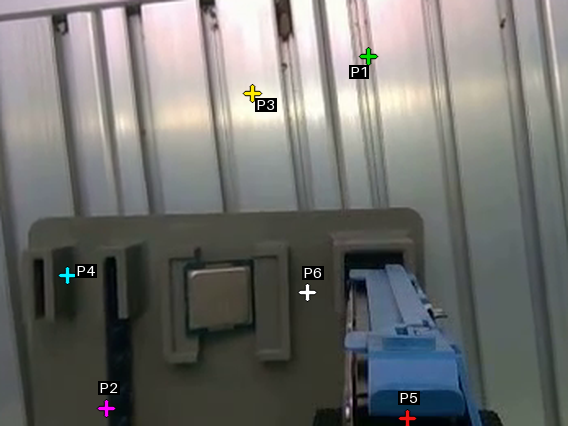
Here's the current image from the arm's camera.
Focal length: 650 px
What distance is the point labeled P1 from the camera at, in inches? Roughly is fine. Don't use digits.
Fourteen inches.
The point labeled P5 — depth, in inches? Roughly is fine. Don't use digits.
Five inches.
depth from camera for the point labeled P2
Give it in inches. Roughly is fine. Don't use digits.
Thirteen inches.
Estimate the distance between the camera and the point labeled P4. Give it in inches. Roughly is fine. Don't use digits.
Fourteen inches.
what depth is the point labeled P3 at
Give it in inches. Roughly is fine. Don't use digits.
Fourteen inches.
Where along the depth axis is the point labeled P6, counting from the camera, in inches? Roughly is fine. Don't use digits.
Fourteen inches.
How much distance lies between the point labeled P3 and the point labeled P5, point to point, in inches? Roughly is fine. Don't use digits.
Ten inches.
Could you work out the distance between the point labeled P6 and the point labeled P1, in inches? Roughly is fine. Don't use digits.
Five inches.
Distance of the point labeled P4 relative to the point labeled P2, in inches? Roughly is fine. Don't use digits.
Three inches.
